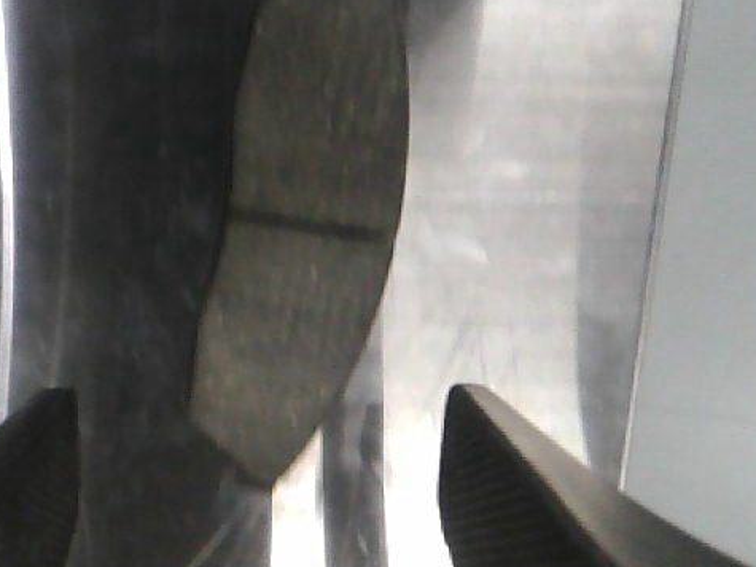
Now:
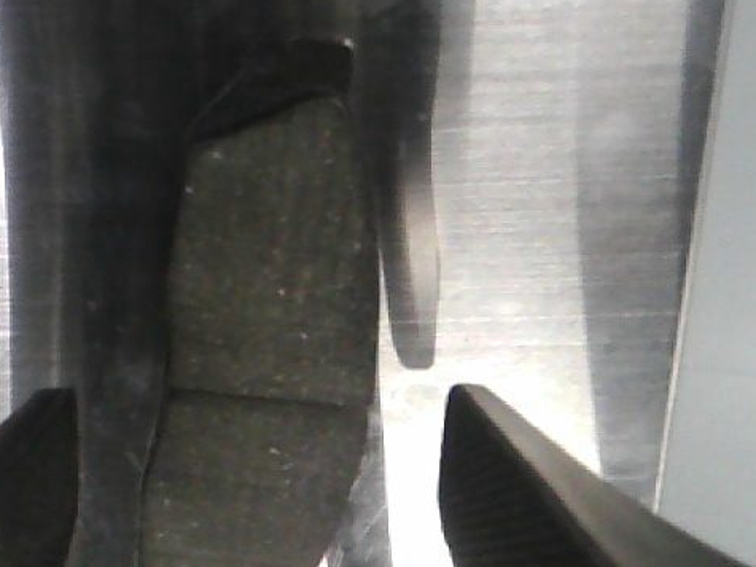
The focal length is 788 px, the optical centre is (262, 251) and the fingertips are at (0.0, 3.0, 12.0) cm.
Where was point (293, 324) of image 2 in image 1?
[336, 156]
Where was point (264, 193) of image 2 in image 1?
[320, 34]
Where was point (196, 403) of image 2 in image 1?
[251, 225]
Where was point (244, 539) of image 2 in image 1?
[283, 354]
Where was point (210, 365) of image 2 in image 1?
[266, 192]
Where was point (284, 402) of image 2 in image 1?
[324, 229]
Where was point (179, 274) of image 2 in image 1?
[245, 106]
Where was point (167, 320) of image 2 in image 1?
[232, 149]
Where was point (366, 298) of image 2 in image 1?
[399, 133]
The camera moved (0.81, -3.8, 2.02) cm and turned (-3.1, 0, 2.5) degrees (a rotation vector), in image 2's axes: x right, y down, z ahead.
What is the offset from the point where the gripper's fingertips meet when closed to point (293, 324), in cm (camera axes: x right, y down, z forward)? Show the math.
In image 1: (336, 156)
Lens distortion: small
Corrected for the turn = (336, 156) rotated by (3.1, 0, -2.5) degrees = (331, 109)
Shift in y = 109 - 324 = -215 px
Pixels from centre = 109 - 251 = -142 px
Depth = (focal length * move down - pixels from centre * move ahead) / shift = (788 * (-3.8) - (-142) * 2.02) / (-215) = (-2994.4 - (-286.84)) / (-215) = -2707.56 / (-215) = 12.6 cm
Right of the camera = (x - centre x) * depth / focal length = (293 - 262) * 12.6 / 788 = 0.5 cm
Down from the camera = (y - centre y) * depth / focal length = (324 - 251) * 12.6 / 788 = 1.2 cm
Offset = (right, down, depth) - fingertips = (0.5, 1.2, 12.6) - (0.0, 3.0, 12.0) = (0.5, -1.8, 0.6) cm
Between the fingers? maybe
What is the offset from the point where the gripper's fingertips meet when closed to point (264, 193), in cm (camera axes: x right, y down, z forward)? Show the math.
In image 1: (320, 34)
Lens distortion: small
Corrected for the turn = (320, 34) rotated by (3.1, 0, -2.5) degrees = (310, -15)
Shift in y = -15 - 193 = -208 px
Pixels from centre = -15 - 251 = -266 px
Depth = (focal length * move down - pixels from centre * move ahead) / shift = (788 * (-3.8) - (-266) * 2.02) / (-208) = (-2994.4 - (-537.32)) / (-208) = -2457.08 / (-208) = 11.8 cm
Right of the camera = (x - centre x) * depth / focal length = (264 - 262) * 11.8 / 788 = 0.0 cm
Down from the camera = (y - centre y) * depth / focal length = (193 - 251) * 11.8 / 788 = -0.9 cm
Offset = (right, down, depth) - fingertips = (0.0, -0.9, 11.8) - (0.0, 3.0, 12.0) = (0.0, -3.9, -0.2) cm
Between the fingers? no
